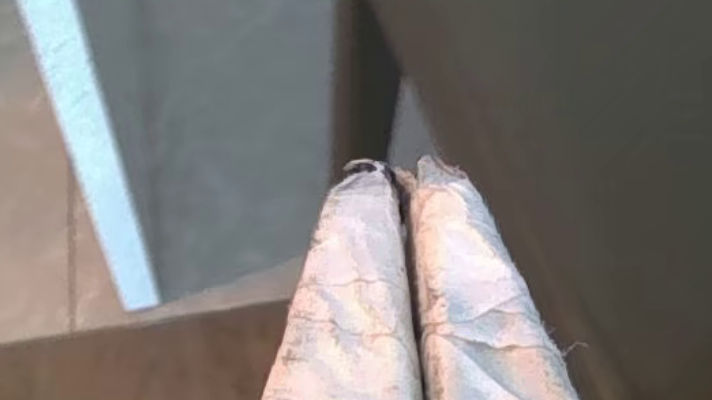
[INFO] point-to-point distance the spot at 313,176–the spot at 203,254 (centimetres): 17.9
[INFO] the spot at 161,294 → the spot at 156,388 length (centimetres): 12.2
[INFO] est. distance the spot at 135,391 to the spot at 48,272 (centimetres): 19.9
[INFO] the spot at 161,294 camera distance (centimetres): 100.9
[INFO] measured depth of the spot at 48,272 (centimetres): 102.3
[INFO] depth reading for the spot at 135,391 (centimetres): 92.8
